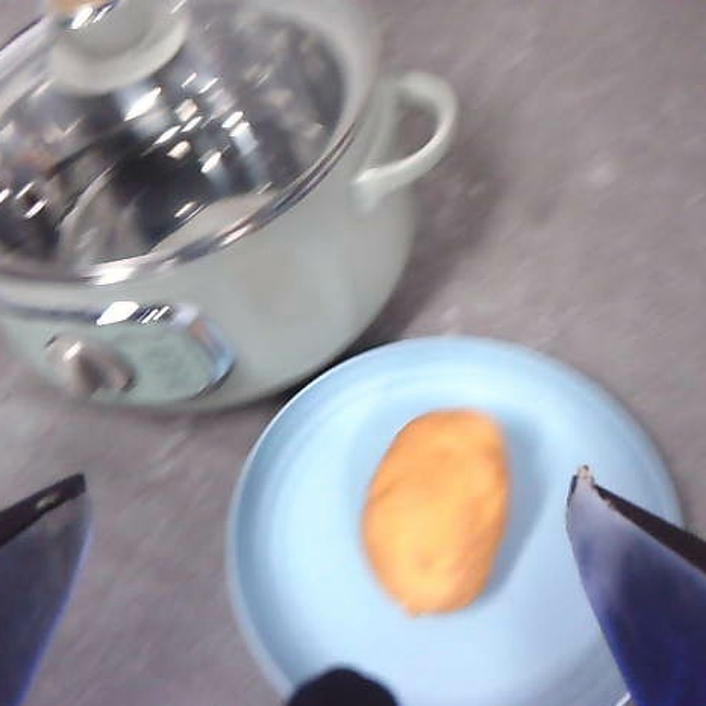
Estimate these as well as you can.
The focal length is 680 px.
In the camera's view, would moving the gripper a little to the right bring it sideways nearer to the orange-brown oval potato?
Answer: yes
To centre the plate at <459, 682>, which direction would be counterproductive to pan, right or left?
Answer: left
